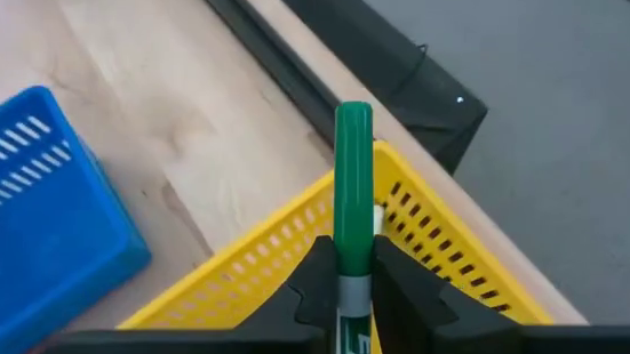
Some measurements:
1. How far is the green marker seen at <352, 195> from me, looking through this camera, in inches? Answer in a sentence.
From the lens, the green marker seen at <352, 195> is about 3.9 inches away.
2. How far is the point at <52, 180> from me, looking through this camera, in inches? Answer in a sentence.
From the lens, the point at <52, 180> is about 9.4 inches away.
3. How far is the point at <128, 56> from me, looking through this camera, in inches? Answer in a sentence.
From the lens, the point at <128, 56> is about 10.9 inches away.
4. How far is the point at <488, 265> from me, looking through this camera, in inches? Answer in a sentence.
From the lens, the point at <488, 265> is about 6.0 inches away.
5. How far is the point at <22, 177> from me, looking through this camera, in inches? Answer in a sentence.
From the lens, the point at <22, 177> is about 9.0 inches away.
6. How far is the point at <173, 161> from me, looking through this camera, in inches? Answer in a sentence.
From the lens, the point at <173, 161> is about 9.6 inches away.
